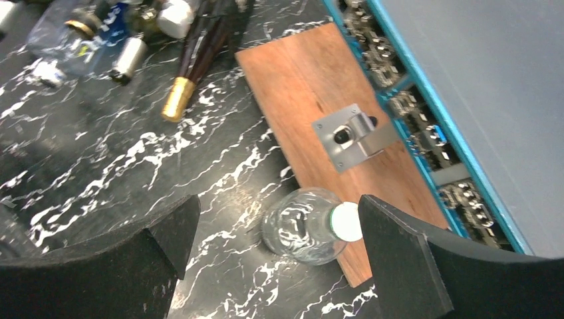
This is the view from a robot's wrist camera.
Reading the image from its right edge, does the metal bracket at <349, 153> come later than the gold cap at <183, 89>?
No.

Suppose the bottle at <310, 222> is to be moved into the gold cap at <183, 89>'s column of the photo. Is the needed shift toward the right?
No.

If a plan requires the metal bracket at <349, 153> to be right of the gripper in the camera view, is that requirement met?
Yes.

